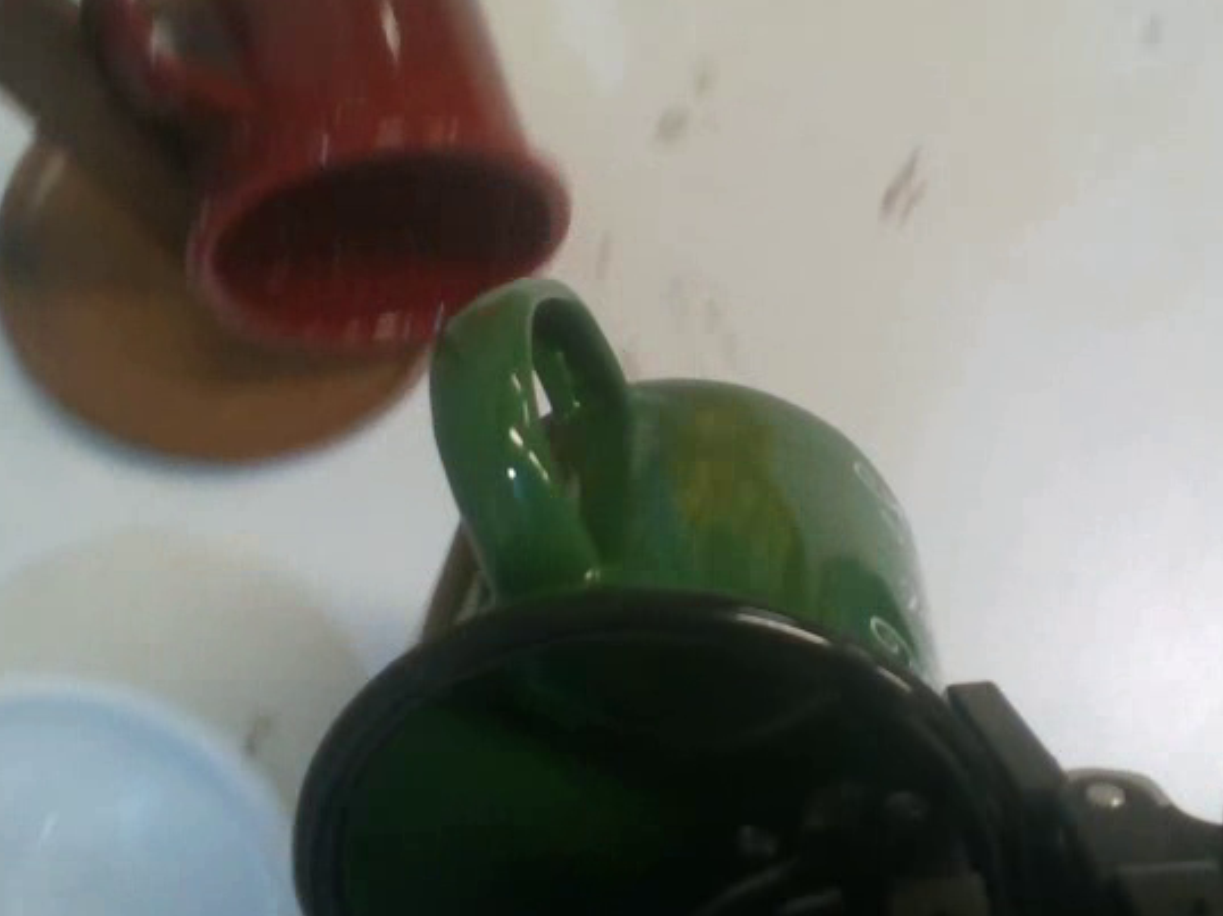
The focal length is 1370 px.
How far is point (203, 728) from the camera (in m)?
0.428
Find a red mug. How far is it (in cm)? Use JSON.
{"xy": [373, 187], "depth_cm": 40.1}
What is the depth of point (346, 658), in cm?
43.0
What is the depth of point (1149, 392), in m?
0.444
